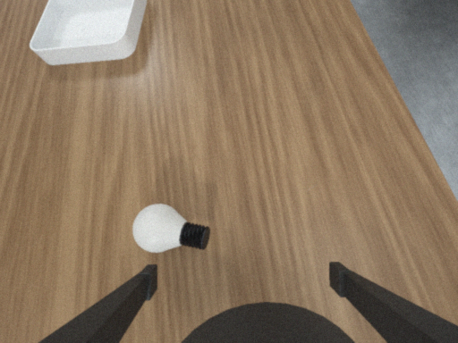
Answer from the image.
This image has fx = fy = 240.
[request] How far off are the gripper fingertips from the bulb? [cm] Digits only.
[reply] 11.9
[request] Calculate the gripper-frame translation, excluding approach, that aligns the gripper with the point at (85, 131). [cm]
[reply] 22.9 left, then 13.3 up
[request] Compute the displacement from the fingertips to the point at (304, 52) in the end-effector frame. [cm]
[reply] 10.6 right, then 25.1 up, then 19.7 forward
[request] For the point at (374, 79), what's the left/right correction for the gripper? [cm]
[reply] 19.0 right
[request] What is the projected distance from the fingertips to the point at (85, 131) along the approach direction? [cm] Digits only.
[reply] 21.4
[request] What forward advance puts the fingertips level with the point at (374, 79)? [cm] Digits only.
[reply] 16.4
